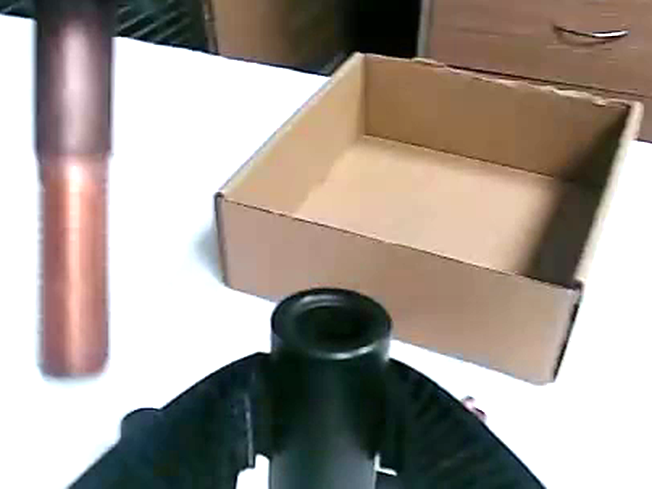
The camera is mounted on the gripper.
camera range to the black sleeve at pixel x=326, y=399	12.0 centimeters
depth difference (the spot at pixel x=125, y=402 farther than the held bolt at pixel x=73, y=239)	18.4 centimeters
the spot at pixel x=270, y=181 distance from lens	33.6 centimeters
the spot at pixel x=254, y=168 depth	31.9 centimeters
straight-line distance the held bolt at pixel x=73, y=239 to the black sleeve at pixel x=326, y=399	4.8 centimeters
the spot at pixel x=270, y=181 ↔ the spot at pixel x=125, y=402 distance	11.7 centimeters
